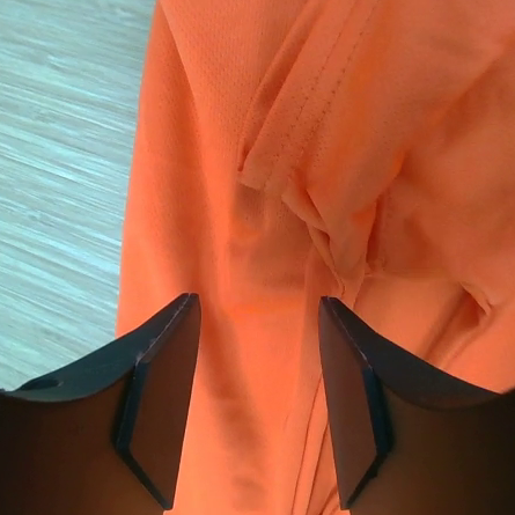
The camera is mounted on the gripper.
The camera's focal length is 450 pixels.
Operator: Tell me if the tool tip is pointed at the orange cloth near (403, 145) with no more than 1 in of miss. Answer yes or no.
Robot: no
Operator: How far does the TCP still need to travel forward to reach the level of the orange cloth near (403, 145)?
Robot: About 2.9 cm.
